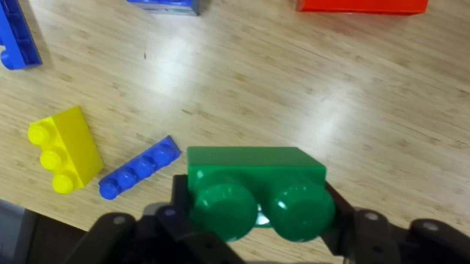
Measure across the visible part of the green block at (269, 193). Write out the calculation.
Real size ≈ 5.8 cm
Endpoints: (190, 193), (328, 194)
Size in pixels = √((328 - 190)² + (194 - 193)²) = 138 px
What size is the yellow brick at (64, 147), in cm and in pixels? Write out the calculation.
Real size ≈ 9.5 cm
Endpoints: (51, 116), (81, 187)
Size in pixels = √((81 - 51)² + (187 - 116)²) = 77 px
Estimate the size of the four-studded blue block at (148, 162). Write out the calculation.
Real size ≈ 13.0 cm
Endpoints: (100, 194), (176, 144)
Size in pixels = √((176 - 100)² + (194 - 144)²) = 91 px
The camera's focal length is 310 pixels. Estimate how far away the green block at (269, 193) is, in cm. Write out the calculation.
Distance from the camera = focal length × real size / size in pixels = 310 × 5.8 / 138 = 13.0 cm
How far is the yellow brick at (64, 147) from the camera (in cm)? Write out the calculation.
Distance from the camera = focal length × real size / size in pixels = 310 × 9.5 / 77 = 38.2 cm
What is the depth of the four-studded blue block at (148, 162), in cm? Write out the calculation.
Distance from the camera = focal length × real size / size in pixels = 310 × 13.0 / 91 = 44.3 cm
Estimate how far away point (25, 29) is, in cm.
41.0
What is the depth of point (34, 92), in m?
0.444
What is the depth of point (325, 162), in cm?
44.0
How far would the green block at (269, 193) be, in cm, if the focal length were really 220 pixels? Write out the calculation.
Distance from the camera = focal length × real size / size in pixels = 220 × 5.8 / 138 = 9.2 cm
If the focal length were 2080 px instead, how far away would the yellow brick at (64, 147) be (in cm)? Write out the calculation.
Distance from the camera = focal length × real size / size in pixels = 2080 × 9.5 / 77 = 256.6 cm
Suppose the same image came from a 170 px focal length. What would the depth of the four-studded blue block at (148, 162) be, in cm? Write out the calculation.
Distance from the camera = focal length × real size / size in pixels = 170 × 13.0 / 91 = 24.3 cm
